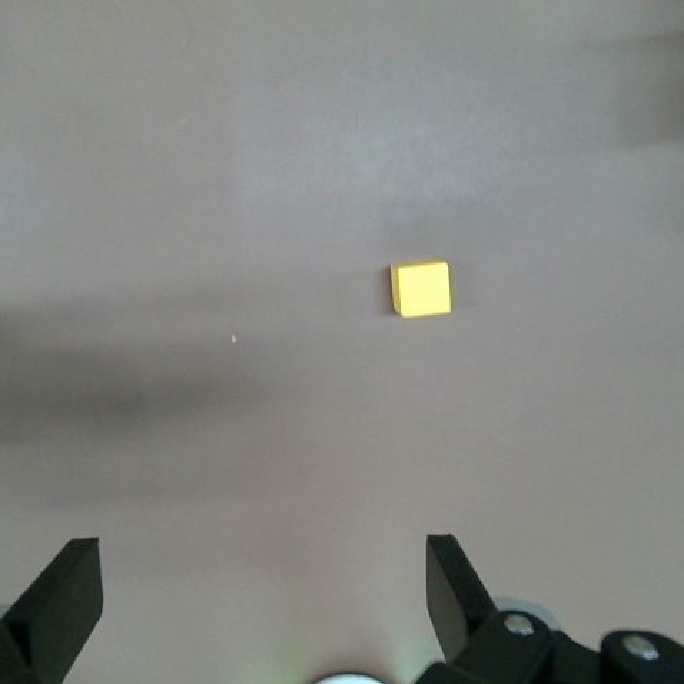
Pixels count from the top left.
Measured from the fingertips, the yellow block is 42cm away.
